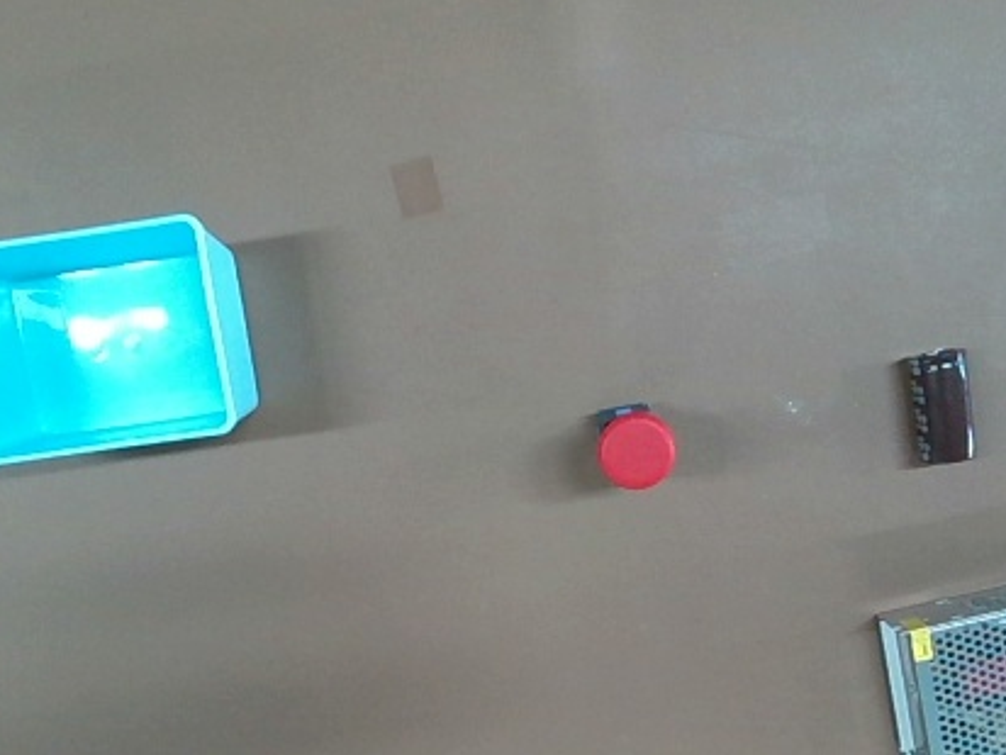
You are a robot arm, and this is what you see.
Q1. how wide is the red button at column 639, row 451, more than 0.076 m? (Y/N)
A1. N.

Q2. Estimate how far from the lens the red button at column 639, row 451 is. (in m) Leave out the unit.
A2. 0.469

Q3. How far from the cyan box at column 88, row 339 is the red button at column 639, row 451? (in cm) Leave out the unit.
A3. 31.8

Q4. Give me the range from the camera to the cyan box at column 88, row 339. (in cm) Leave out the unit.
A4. 53.3

